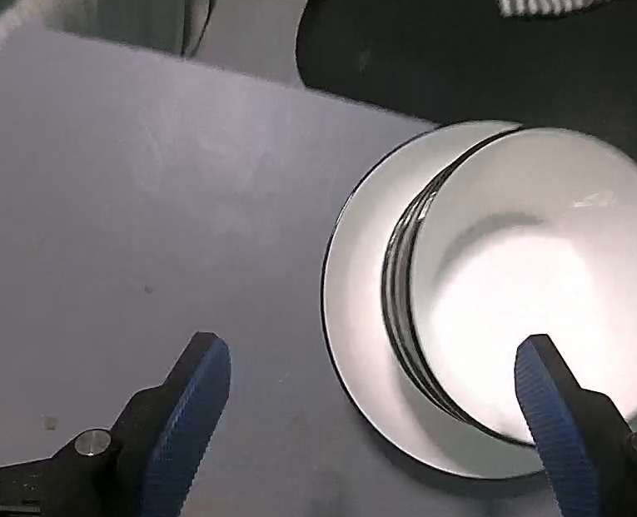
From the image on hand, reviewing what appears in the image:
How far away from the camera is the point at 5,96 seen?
0.290 meters

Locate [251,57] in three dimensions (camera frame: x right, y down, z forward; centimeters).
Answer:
(-15.4, -43.5, 104.7)

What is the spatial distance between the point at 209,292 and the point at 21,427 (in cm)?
15.1

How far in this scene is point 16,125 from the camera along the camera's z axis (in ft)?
0.943

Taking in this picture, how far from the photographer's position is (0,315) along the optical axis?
27.1cm

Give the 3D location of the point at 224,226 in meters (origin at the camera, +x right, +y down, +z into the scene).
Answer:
(-0.052, -0.017, 0.280)

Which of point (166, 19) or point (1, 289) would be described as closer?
point (1, 289)

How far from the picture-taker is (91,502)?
0.071m

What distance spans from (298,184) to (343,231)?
0.068 metres

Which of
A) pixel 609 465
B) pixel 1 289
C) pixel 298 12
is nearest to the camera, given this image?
pixel 609 465

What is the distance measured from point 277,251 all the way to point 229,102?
3.72 inches

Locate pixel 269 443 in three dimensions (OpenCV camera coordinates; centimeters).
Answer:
(-2.8, 10.0, 26.2)

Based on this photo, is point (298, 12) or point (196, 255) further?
point (298, 12)

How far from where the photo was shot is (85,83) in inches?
11.50

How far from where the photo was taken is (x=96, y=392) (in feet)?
0.873

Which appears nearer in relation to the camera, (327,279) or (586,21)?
(327,279)

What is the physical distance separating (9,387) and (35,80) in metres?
0.198

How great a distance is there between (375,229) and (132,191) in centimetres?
14.6

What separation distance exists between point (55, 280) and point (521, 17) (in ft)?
1.892

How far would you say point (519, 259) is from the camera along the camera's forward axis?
0.187 meters

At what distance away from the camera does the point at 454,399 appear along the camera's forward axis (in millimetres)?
151

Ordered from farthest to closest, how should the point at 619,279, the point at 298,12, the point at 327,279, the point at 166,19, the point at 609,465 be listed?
the point at 298,12 > the point at 166,19 > the point at 327,279 > the point at 619,279 > the point at 609,465

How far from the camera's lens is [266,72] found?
1.041 metres
